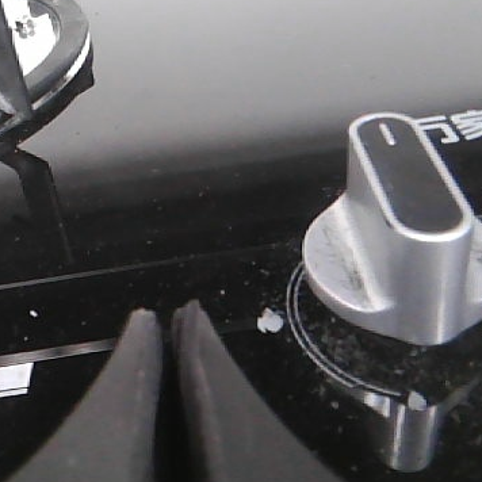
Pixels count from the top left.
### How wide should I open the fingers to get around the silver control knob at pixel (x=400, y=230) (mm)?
About 37 millimeters.

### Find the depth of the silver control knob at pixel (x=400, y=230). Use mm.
About 128 millimeters.

